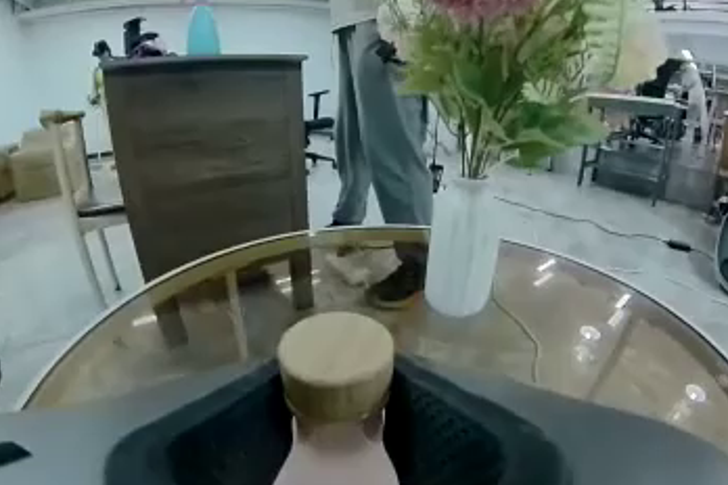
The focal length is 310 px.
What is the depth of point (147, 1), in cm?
393.8
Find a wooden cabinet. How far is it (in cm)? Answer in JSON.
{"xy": [214, 164], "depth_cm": 72.1}
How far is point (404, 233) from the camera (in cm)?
46.2
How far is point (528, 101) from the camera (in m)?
0.18
